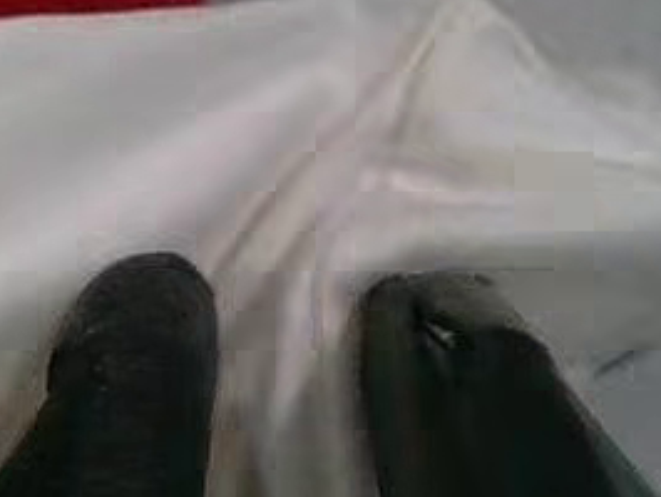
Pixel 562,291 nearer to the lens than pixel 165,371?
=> No
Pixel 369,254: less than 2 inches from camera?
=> No
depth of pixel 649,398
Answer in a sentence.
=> It's about 5.2 inches away.
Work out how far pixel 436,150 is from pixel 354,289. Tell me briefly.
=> About 0.9 inches apart.
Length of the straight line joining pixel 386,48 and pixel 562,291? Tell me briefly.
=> About 1.5 inches apart.
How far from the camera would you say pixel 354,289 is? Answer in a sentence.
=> The depth is 4.4 inches.
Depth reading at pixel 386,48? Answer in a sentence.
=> It's about 5.1 inches away.
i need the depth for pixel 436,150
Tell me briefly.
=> Around 4.9 inches.
